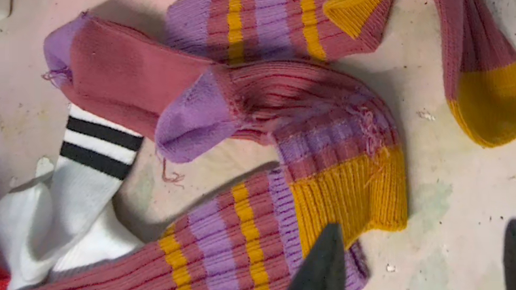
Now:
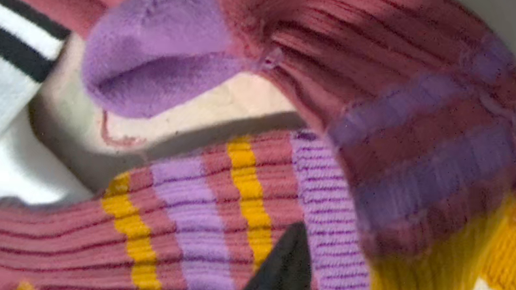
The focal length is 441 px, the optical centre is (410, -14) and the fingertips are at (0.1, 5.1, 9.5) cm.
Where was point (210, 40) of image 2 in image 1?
[218, 110]
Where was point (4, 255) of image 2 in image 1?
out of view
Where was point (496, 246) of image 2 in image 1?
[371, 194]
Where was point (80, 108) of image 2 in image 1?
[143, 195]
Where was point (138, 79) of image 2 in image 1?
[183, 139]
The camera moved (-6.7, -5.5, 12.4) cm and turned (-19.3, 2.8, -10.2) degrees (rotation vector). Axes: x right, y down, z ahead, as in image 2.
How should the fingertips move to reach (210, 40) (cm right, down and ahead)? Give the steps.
Same point in image 1: (218, 110)
Lens distortion: small, but non-square pixels can throw off triangulation
Depth: about 12.8 cm
Right of the camera = (x - centre x) * depth / focal length = (210 - 410) * 12.8 / 441 = -5.8 cm
Down from the camera = (y - centre y) * depth / focal length = (40 - (-14)) * 12.8 / 441 = 1.6 cm
Offset = (right, down, depth) - fingertips = (-5.8, 1.6, 12.8) - (0.1, 5.1, 9.5) = (-5.9, -3.5, 3.3) cm
Would the fingertips close on that exact spot? no
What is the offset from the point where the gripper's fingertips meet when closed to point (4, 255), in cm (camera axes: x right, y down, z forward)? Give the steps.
Same point in image 1: out of view, so can't triangulate
Depth: about 17.8 cm
Right of the camera: about -16.5 cm
Down from the camera: about 10.1 cm
Offset = (right, down, depth) - fingertips = (-16.5, 10.1, 17.8) - (0.1, 5.1, 9.5) = (-16.6, 5.0, 8.3) cm
Would the fingertips close on that exact spot? no
